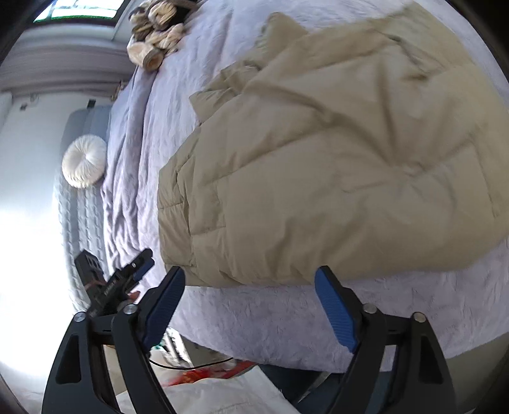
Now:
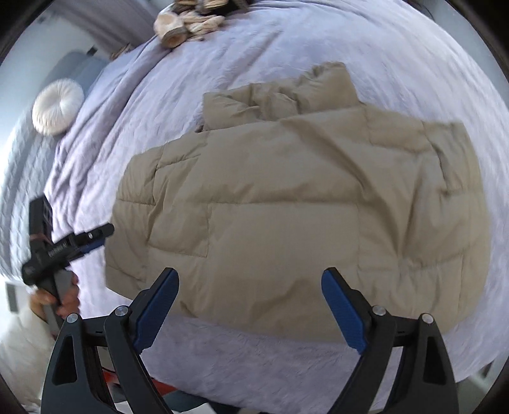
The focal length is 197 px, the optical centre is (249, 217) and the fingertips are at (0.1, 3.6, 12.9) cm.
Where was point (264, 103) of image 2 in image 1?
[233, 81]
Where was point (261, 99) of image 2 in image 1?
[229, 80]
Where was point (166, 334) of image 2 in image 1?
[228, 308]
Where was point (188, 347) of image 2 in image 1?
[246, 316]
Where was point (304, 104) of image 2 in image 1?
[262, 65]
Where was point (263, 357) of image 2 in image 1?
[305, 309]
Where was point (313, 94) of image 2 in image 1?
[264, 53]
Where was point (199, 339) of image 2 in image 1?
[252, 304]
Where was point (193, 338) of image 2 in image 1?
[247, 305]
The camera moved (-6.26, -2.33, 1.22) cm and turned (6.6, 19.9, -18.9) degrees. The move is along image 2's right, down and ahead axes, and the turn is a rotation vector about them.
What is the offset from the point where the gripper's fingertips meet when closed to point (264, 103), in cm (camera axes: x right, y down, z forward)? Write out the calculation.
Match in image 1: (233, 81)
Lens distortion: too large to triangulate
Depth by eye: about 25.0 cm
Right of the camera: about 2.2 cm
Down from the camera: about -16.5 cm
Offset = (right, down, depth) - fingertips = (2.2, -16.5, 25.0) - (0.1, 3.6, 12.9) = (2.1, -20.1, 12.1) cm
Would the fingertips close on that exact spot? no
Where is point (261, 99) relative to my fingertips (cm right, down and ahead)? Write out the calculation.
Match in image 1: (229, 80)
Lens distortion: too large to triangulate
Depth by eye: about 25.3 cm
Right of the camera: about 1.7 cm
Down from the camera: about -17.4 cm
Offset = (right, down, depth) - fingertips = (1.7, -17.4, 25.3) - (0.1, 3.6, 12.9) = (1.6, -21.0, 12.4) cm
Would the fingertips close on that exact spot? no
